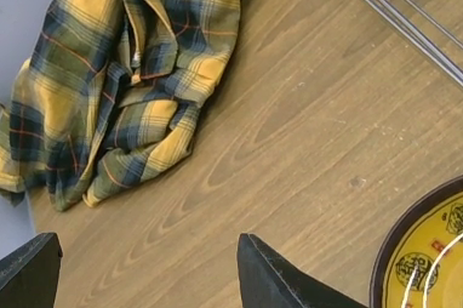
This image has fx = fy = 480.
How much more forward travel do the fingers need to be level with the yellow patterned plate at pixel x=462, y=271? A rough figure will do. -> ~5 centimetres
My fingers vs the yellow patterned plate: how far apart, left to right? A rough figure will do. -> Right: 17 centimetres
